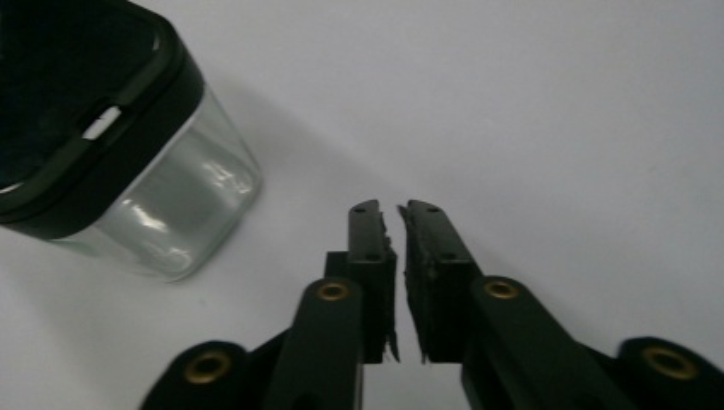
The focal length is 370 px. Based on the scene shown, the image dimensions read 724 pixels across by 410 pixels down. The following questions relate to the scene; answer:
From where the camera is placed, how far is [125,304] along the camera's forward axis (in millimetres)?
170

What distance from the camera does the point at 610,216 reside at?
0.17 metres

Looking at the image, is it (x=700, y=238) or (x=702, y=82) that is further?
(x=702, y=82)

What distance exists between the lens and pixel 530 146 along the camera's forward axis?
185 millimetres

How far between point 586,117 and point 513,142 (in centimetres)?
4.1

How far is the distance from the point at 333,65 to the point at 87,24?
121mm

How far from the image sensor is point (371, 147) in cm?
19.2

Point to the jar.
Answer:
(127, 161)

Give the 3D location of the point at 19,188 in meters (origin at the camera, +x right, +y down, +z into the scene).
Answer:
(-0.095, -0.004, 0.103)

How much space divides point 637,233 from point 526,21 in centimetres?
13.5

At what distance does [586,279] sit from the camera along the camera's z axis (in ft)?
0.52

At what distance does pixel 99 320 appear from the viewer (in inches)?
6.60

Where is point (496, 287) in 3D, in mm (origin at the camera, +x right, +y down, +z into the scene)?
(26, 16, 71)

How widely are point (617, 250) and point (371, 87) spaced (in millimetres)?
144

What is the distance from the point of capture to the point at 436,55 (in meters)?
0.21

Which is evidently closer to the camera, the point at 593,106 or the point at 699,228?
the point at 699,228

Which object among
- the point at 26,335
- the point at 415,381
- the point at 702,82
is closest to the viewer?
the point at 415,381

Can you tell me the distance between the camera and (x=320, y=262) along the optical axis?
0.562 feet
